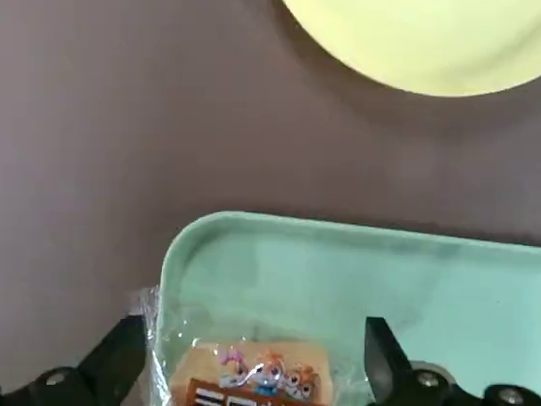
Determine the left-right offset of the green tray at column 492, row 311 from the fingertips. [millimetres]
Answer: 123 to the right
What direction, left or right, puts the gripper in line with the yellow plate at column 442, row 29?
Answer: right
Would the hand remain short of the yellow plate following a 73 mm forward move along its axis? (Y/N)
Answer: N
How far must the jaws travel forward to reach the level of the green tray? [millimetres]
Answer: 45
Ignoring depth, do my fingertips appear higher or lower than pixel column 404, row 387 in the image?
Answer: higher
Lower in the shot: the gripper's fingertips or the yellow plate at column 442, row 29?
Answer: the gripper's fingertips
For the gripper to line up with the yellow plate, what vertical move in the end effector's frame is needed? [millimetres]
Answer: 129 up
